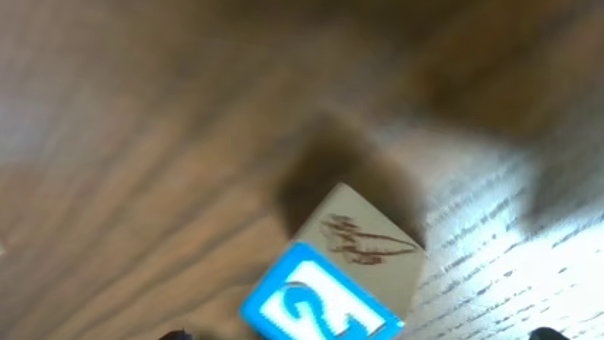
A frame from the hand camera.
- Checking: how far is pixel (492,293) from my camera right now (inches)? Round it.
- 5 inches.
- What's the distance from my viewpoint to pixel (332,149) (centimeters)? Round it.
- 12 centimeters.
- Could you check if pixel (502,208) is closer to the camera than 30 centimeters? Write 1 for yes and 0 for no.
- 1
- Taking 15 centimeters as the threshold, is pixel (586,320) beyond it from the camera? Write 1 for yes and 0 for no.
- 0
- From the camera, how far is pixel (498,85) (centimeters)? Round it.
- 10 centimeters.
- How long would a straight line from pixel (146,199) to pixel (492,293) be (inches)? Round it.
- 4 inches.
